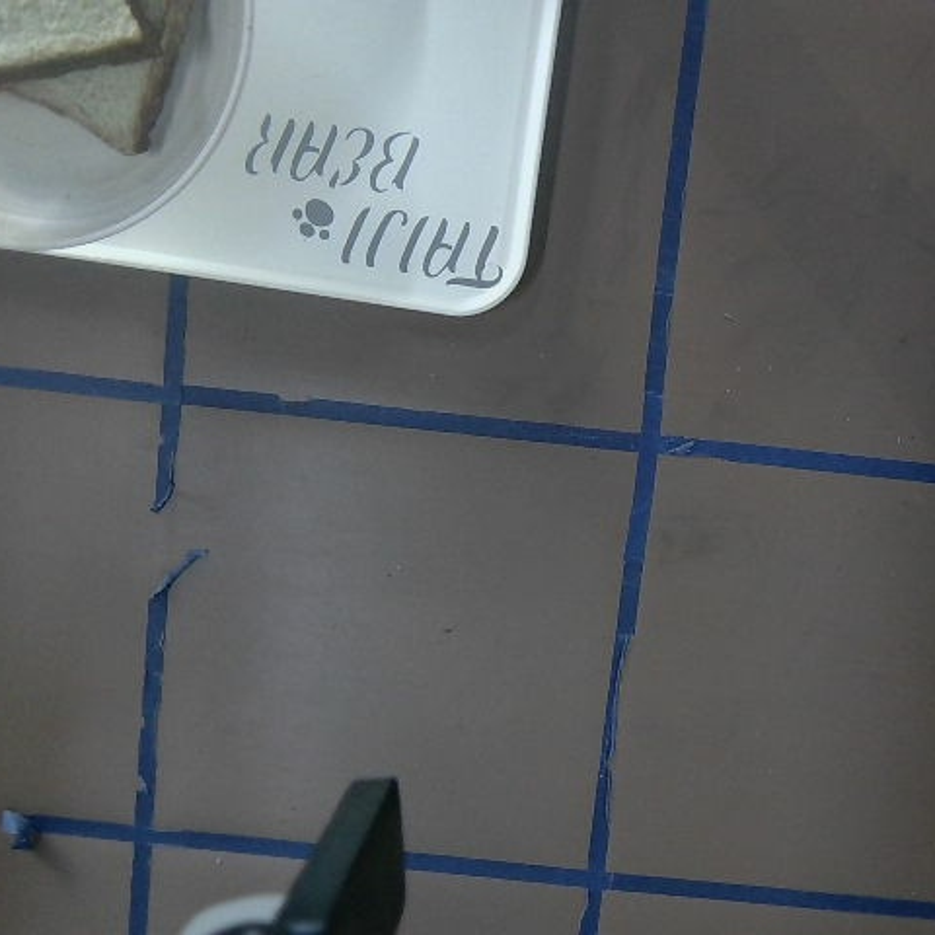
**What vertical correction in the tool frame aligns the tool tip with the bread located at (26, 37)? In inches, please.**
up: 8.7 in

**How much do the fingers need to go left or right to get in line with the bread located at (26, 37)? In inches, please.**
left: 10.6 in

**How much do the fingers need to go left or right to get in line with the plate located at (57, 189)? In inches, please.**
left: 10.7 in

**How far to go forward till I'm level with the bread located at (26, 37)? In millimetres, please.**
262 mm

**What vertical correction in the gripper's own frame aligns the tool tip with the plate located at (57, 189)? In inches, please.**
up: 6.2 in

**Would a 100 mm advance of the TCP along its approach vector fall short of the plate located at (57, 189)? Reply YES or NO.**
YES

